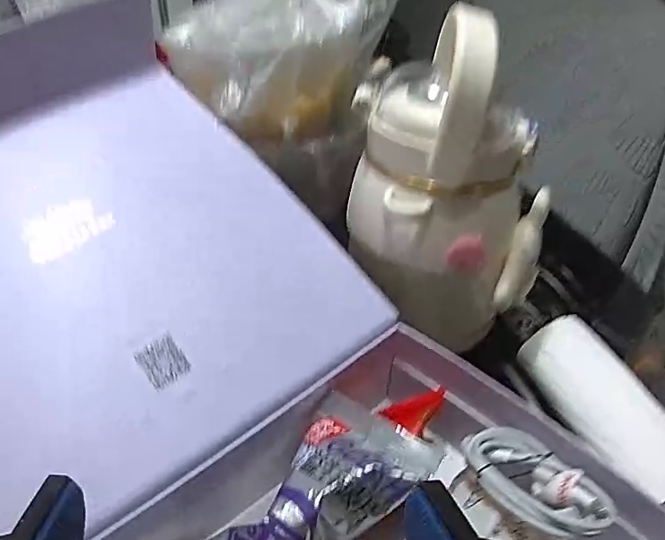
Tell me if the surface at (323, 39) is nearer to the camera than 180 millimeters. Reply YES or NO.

NO

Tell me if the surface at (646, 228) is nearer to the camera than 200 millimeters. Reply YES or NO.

NO

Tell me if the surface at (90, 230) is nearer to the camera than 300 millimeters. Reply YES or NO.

YES

